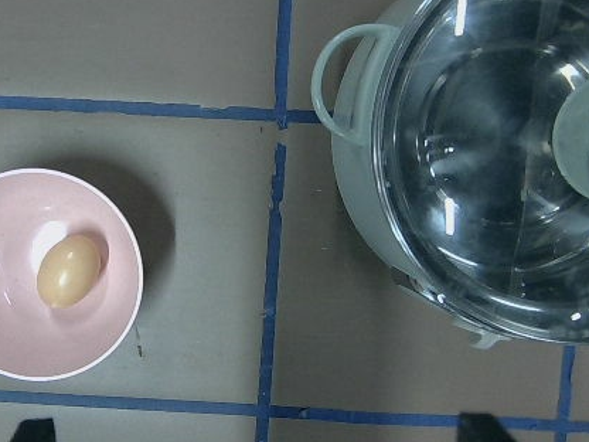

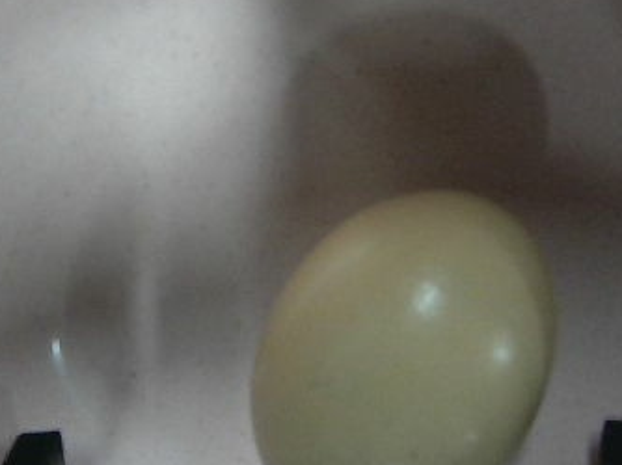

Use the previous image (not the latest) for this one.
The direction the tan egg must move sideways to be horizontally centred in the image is right.
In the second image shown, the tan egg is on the right.
